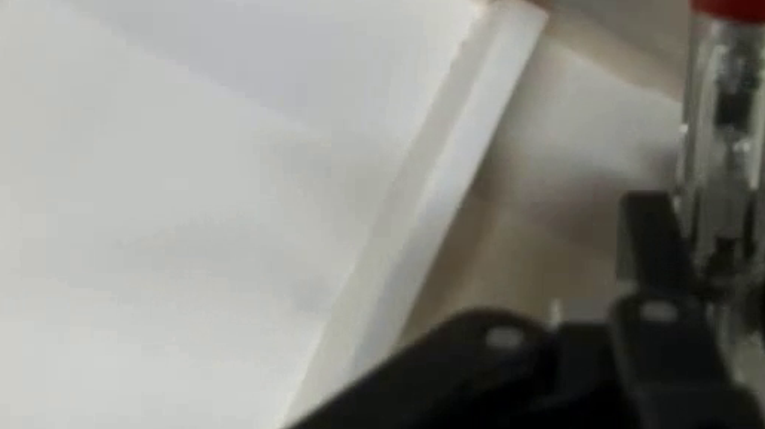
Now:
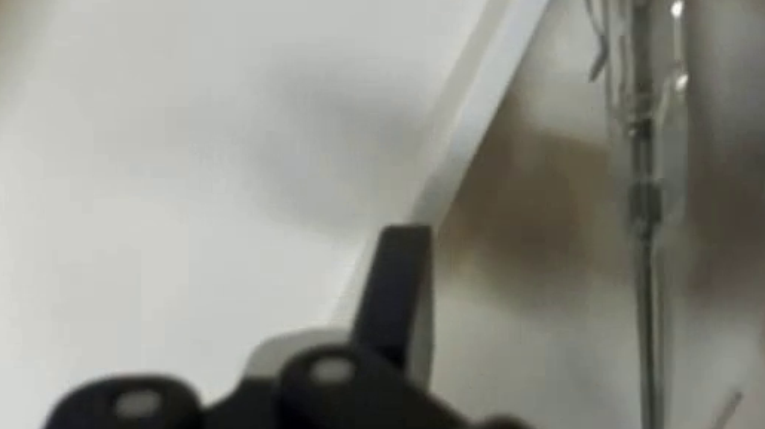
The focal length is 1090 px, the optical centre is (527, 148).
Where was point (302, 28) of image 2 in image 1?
[192, 202]
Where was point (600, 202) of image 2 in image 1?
hidden
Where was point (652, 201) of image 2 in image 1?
hidden
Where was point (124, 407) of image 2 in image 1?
on the gripper
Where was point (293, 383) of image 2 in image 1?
on the gripper
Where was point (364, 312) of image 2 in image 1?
on the gripper
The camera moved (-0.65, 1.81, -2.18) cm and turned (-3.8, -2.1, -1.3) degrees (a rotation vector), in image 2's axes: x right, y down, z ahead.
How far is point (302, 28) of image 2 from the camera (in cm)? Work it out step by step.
In image 1: (192, 202)
Lens distortion: small
Corrected for the turn = (192, 202) rotated by (3.8, 2.1, 1.3) degrees = (235, 122)
Parallax in y = 122 - 28 = 94 px
Pixels from centre = 122 - 148 = -26 px
Depth = (focal length × move down - pixels from centre × move ahead) / parallax = (1090 × 1.81 - (-26) × (-2.18)) / 94 = (1972.9 - 56.68) / 94 = 1916.22 / 94 = 20.4 cm
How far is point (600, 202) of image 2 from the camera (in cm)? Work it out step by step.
In image 1: hidden, so can't triangulate
Depth by eye ≈ 22.6 cm
